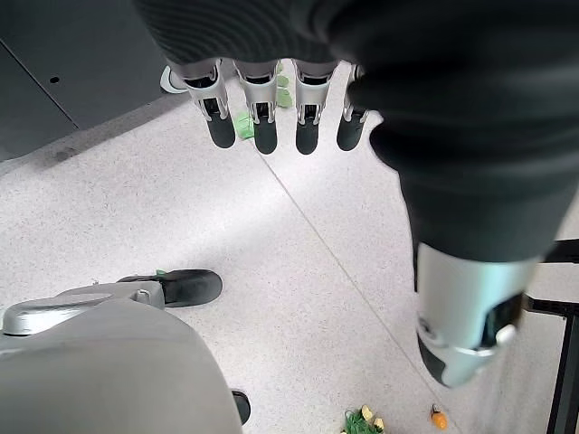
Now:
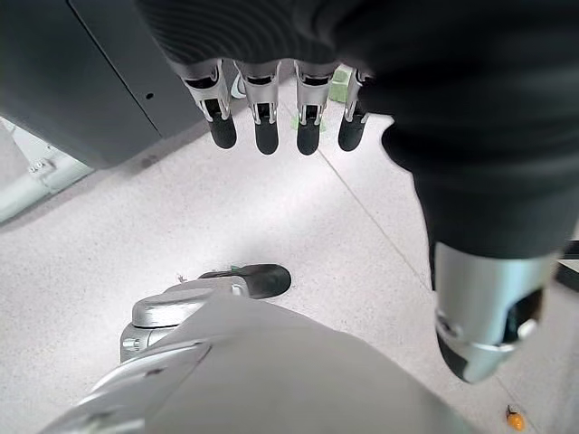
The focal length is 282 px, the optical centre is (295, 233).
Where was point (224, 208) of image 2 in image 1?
[152, 208]
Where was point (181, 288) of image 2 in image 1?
[70, 293]
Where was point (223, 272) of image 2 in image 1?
[144, 277]
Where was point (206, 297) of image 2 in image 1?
[97, 302]
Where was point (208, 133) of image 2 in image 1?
[139, 127]
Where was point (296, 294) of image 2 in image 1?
[227, 299]
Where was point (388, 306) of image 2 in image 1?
[322, 310]
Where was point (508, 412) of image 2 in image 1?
[433, 412]
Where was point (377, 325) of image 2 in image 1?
[310, 330]
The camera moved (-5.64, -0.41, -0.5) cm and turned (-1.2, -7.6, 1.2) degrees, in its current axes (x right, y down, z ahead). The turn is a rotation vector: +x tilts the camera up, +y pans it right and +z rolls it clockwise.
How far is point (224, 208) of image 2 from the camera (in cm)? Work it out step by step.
Match in image 1: (152, 208)
Lens distortion: small
Corrected for the turn = (152, 208) rotated by (1.2, 7.6, -1.2) degrees = (196, 206)
Disparity in x = 196 - 224 = -28 px
Pixels from centre = 196 - 295 = -99 px
Depth = (focal length × move right - pixels from centre × move ahead) / disparity = (282 × (-5.64) - (-99) × (-0.5)) / (-28) = (-1590.48 - 49.5) / (-28) = -1639.98 / (-28) = 58.6 cm
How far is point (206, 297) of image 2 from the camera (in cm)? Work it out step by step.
Match in image 1: (97, 302)
Lens distortion: small
Corrected for the turn = (97, 302) rotated by (1.2, 7.6, -1.2) degrees = (150, 294)
Disparity in x = 150 - 206 = -56 px
Pixels from centre = 150 - 295 = -145 px
Depth = (focal length × move right - pixels from centre × move ahead) / disparity = (282 × (-5.64) - (-145) × (-0.5)) / (-56) = (-1590.48 - 72.5) / (-56) = -1662.98 / (-56) = 29.7 cm
